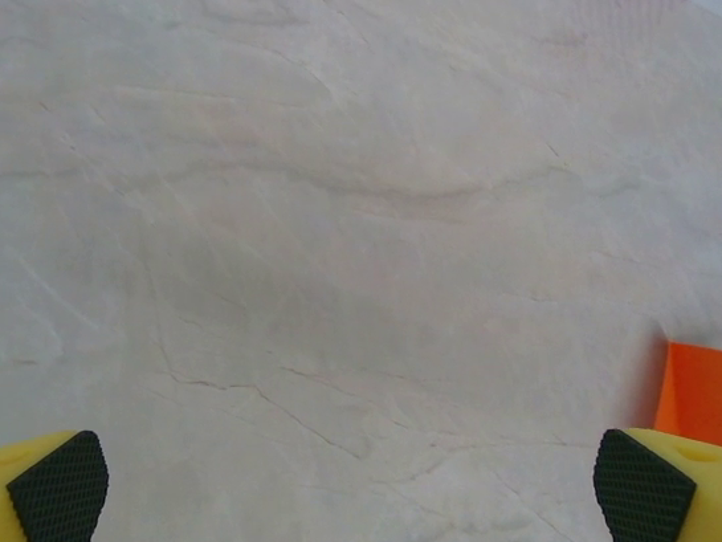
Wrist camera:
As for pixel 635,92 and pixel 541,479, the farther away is pixel 635,92.
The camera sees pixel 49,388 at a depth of 21.0 centimetres.
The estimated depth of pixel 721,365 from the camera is 29.0 centimetres.
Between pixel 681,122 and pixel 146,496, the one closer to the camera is pixel 146,496.
